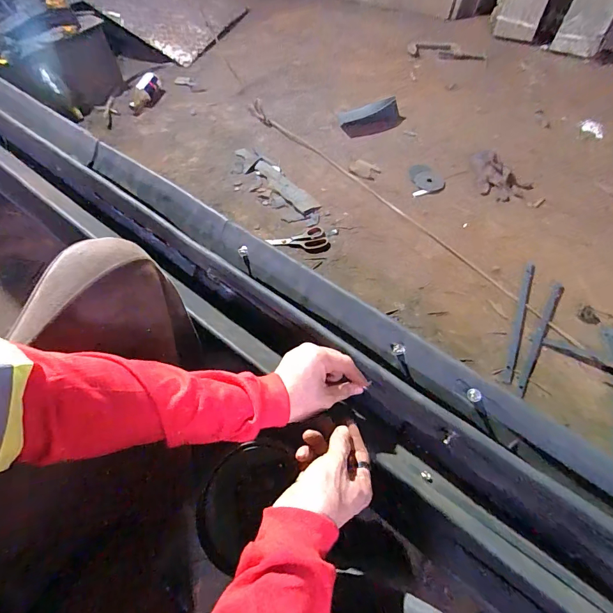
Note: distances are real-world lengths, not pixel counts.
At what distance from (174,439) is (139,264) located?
183 millimetres

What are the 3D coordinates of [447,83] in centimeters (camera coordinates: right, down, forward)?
(51.3, -80.9, 132.5)

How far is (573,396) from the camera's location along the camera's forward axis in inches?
28.87

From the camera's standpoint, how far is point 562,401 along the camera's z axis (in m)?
0.73

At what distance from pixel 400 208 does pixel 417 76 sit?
664 mm

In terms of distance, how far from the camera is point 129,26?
1.48m

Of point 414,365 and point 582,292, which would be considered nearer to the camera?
point 414,365

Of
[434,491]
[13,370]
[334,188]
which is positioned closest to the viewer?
[13,370]

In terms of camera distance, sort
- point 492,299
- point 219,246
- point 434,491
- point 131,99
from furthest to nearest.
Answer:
point 131,99
point 492,299
point 219,246
point 434,491

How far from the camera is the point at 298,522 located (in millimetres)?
294

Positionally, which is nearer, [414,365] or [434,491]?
[434,491]

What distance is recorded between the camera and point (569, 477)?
0.41 meters

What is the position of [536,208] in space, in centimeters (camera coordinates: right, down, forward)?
(62.9, -26.8, 99.8)

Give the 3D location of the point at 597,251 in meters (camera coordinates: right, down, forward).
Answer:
(0.750, -0.140, 0.940)

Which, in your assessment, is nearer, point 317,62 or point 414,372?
point 414,372

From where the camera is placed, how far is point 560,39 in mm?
1346

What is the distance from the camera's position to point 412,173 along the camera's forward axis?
1.09 metres

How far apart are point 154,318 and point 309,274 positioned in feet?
0.77

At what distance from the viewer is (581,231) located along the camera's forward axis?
0.96 meters

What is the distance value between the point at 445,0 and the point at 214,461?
194.8cm

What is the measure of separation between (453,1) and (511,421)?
72.36 inches

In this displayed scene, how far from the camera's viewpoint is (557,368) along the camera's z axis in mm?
765

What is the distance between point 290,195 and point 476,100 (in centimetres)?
77.0
